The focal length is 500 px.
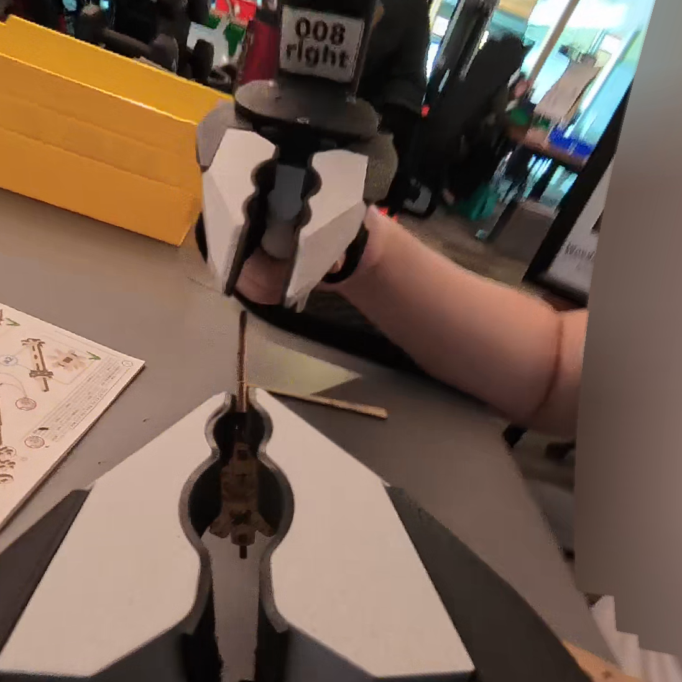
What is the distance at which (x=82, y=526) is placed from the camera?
0.248ft

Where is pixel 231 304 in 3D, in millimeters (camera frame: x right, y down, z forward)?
(-95, -26, 418)

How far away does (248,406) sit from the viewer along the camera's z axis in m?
0.12

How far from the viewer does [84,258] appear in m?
0.38

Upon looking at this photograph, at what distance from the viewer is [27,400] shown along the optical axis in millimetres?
229

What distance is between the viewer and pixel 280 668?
0.222 feet

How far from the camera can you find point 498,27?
19.935ft

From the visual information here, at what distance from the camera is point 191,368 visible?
318mm

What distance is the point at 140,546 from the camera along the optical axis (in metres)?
0.07

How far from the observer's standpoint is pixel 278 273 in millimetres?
292
